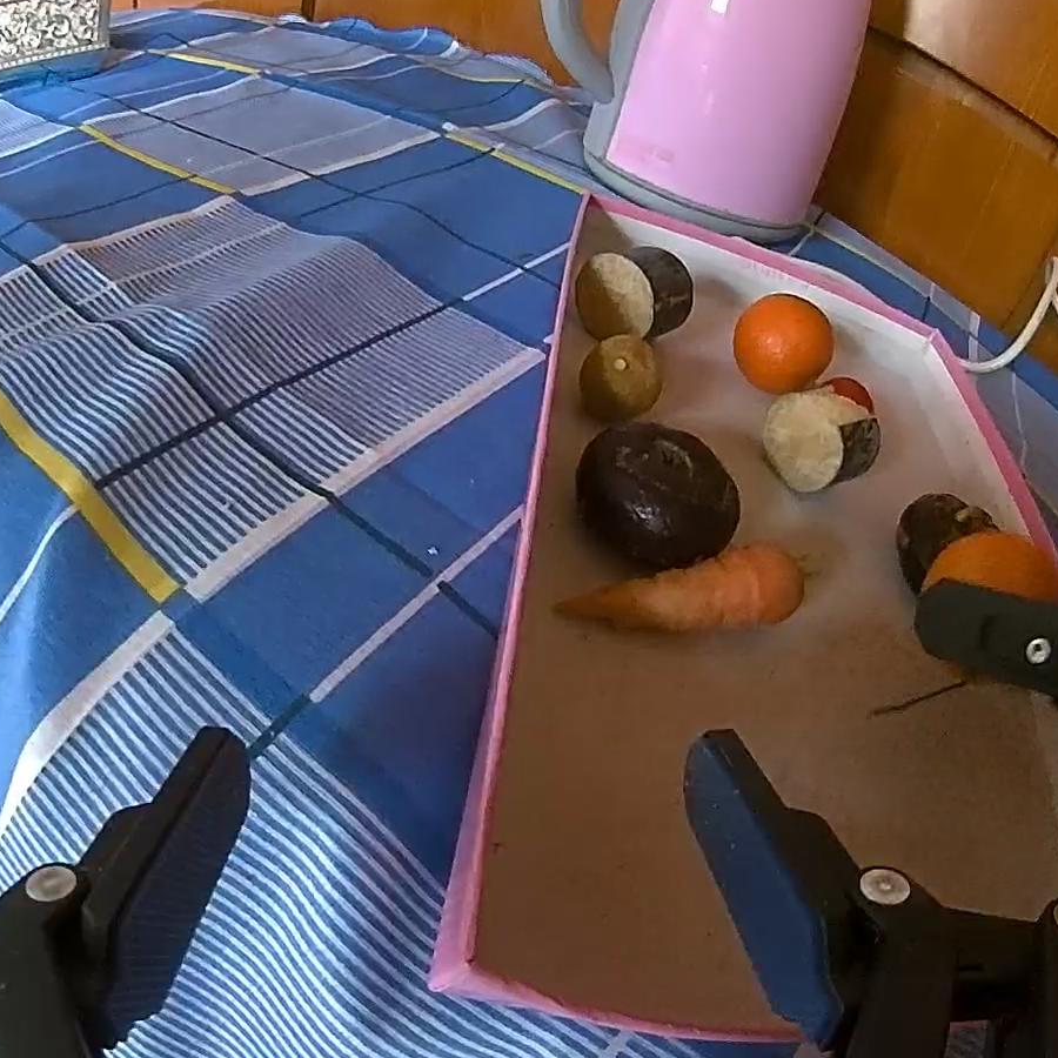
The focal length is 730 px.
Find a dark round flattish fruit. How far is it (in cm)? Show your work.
Location: (656, 494)
Edge pixels: (578, 464), (737, 527)
Size in pixels = √((737 − 578)² + (527 − 464)²) = 171 px
True size ≈ 4.5 cm
Distance from the camera = focal length × true size ÷ size in pixels = 730 × 4.5 ÷ 171 = 19.2 cm
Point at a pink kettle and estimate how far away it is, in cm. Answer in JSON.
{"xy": [721, 86], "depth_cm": 31.0}
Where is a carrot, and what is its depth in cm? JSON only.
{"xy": [754, 584], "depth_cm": 16.8}
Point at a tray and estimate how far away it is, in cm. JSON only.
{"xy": [584, 903], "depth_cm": 12.9}
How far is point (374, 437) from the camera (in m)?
0.203
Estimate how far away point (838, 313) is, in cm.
30.0
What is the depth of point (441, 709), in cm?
15.2
